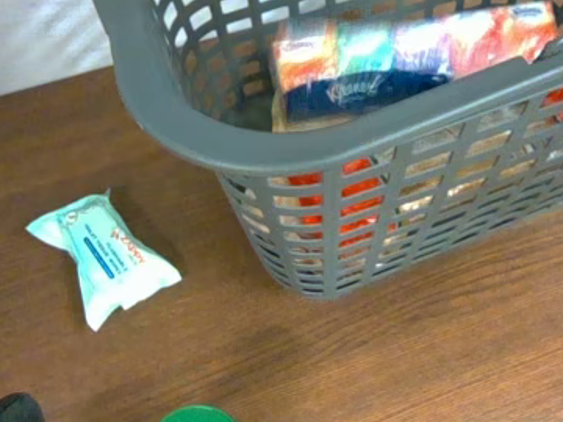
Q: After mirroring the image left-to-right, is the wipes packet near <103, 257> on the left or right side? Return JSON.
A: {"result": "right"}
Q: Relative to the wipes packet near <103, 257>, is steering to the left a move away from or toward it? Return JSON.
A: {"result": "toward"}
